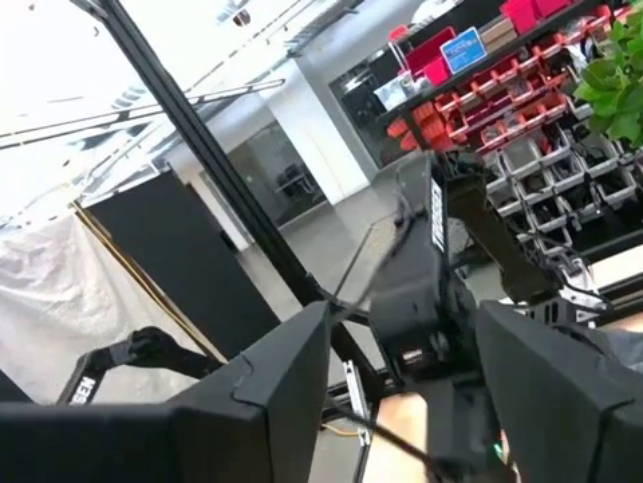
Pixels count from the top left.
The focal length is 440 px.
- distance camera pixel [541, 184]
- 2.117 metres
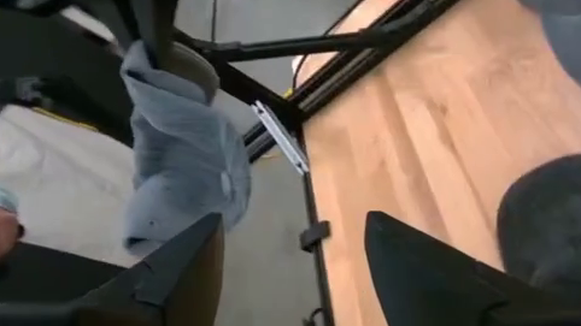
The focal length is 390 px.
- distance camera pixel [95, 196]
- 2.154 metres
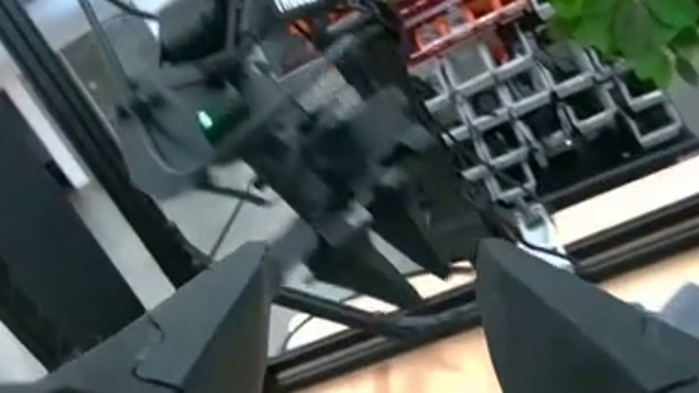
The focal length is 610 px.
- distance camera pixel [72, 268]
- 2.993 metres
